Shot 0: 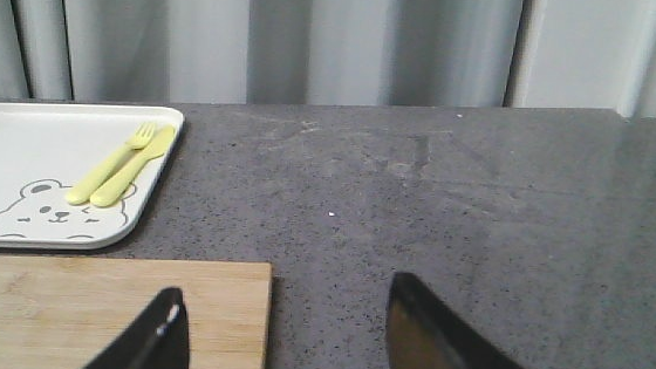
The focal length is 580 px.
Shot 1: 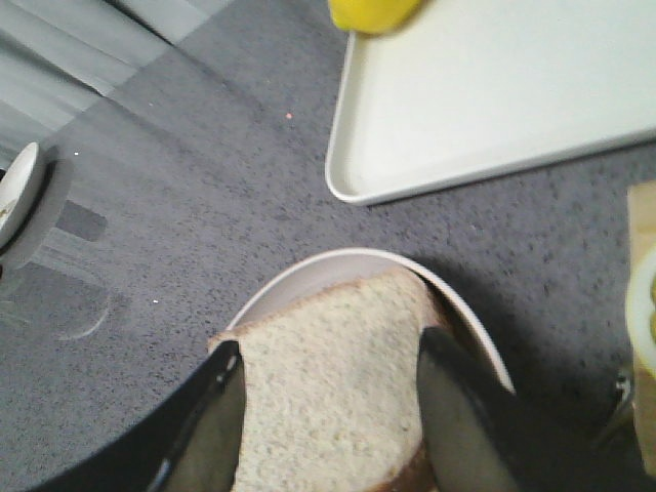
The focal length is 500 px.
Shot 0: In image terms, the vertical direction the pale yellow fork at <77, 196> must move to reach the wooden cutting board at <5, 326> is down.
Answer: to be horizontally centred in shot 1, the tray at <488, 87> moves left.
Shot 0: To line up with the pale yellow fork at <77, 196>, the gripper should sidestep left.
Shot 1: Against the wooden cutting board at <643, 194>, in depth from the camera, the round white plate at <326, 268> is farther.
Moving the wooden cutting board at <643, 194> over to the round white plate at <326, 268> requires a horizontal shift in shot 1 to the left.
